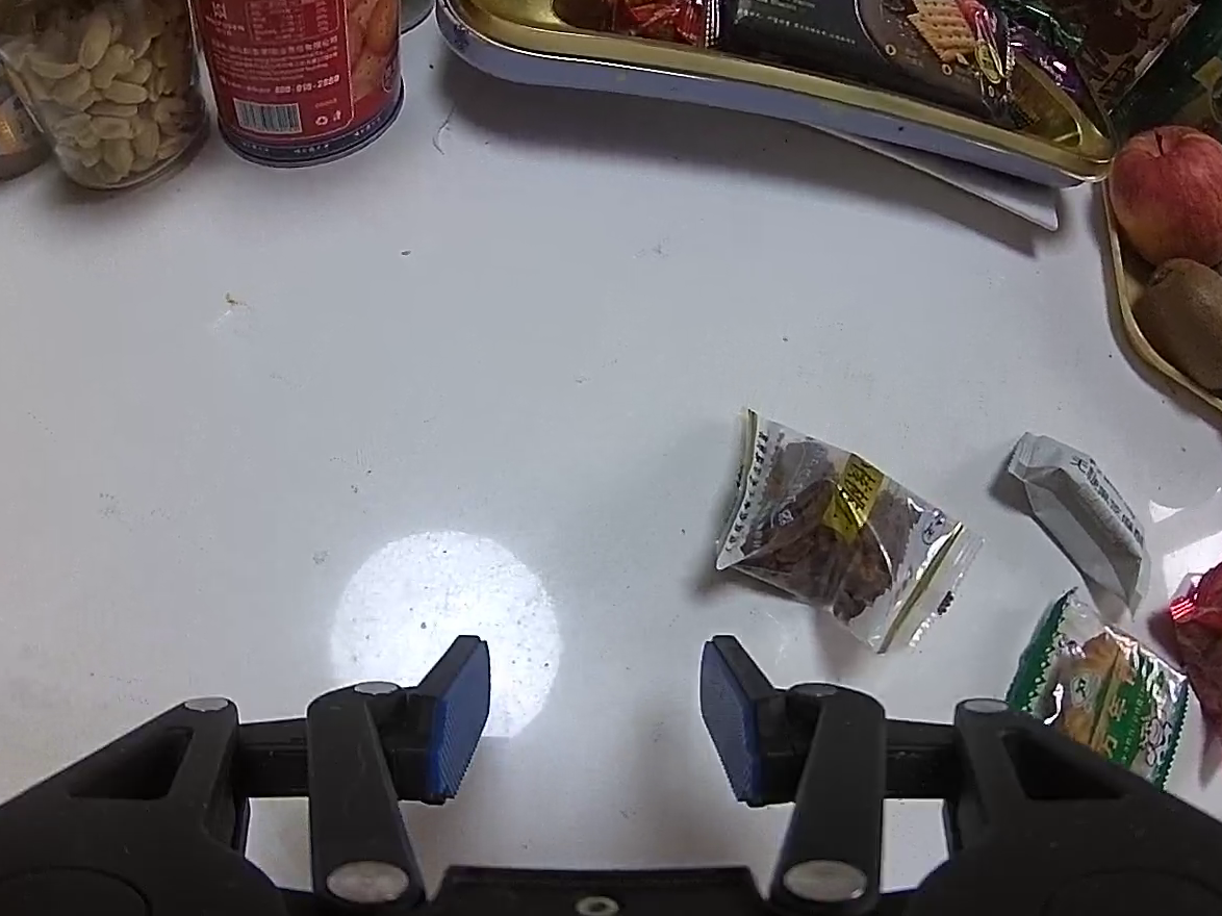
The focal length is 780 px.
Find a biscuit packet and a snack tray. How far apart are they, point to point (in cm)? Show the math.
Biscuit packet: at (820, 524), depth ≈ 19.1 cm
Snack tray: at (508, 30), depth ≈ 21.4 cm
Offset in the image plane ≈ 17.3 cm
Depth offset = 21.4 - 19.1 = 2.3 cm
Total distance = √(offset in the image plane² + depth offset²) = √(17.3² + 2.3²) = 17.5 cm
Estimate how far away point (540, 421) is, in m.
0.219
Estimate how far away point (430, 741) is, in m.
0.098
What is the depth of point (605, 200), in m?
0.254
